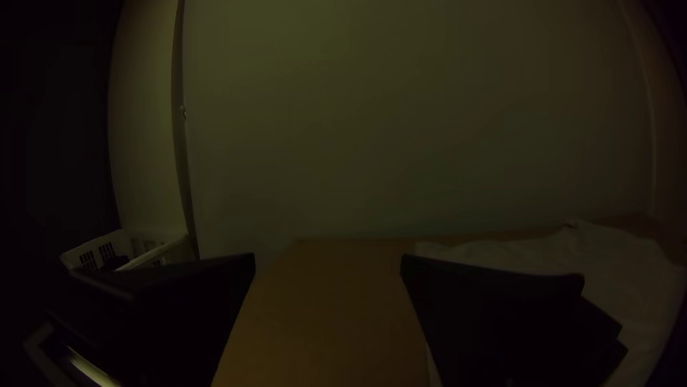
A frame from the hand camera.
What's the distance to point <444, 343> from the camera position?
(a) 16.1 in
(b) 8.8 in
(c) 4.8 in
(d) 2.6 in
d
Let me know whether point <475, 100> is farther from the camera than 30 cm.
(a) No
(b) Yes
b
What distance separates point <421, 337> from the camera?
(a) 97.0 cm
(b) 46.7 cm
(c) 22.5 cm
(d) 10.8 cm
c
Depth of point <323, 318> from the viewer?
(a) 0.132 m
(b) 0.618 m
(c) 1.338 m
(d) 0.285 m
d
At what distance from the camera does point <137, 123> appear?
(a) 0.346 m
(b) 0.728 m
b
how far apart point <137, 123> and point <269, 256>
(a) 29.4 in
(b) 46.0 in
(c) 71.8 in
a
